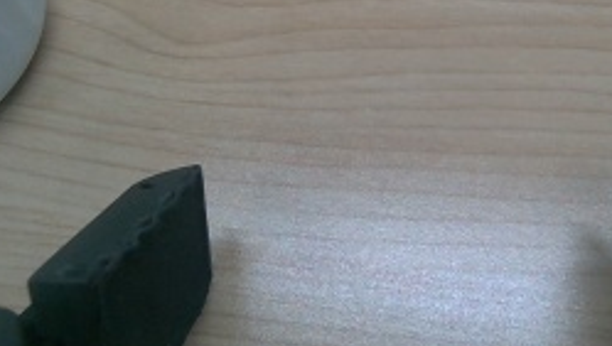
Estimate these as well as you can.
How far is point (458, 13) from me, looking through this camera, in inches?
5.2in.
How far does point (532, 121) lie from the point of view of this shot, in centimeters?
11.6cm.
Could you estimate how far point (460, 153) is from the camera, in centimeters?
11.5cm.
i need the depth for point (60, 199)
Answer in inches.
4.7in.
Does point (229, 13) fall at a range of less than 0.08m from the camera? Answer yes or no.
No.
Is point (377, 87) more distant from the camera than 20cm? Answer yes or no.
No.
